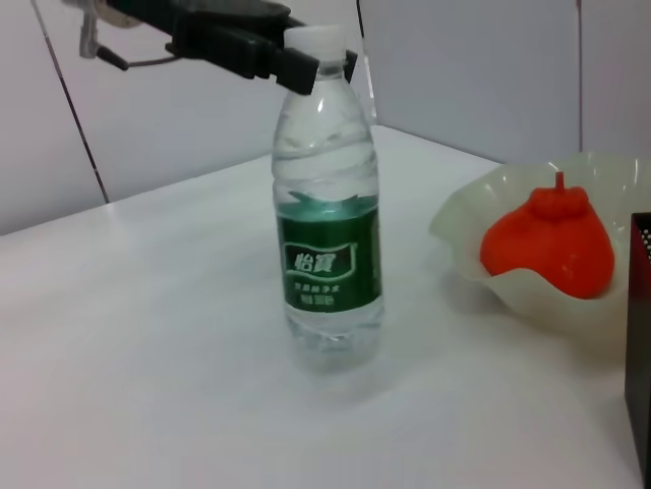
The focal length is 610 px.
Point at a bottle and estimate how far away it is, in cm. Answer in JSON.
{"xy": [323, 168], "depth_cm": 33.2}
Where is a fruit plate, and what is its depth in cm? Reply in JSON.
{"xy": [615, 182], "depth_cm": 49.5}
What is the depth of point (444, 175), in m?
0.684
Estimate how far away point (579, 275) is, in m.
0.403
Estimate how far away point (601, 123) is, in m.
0.540
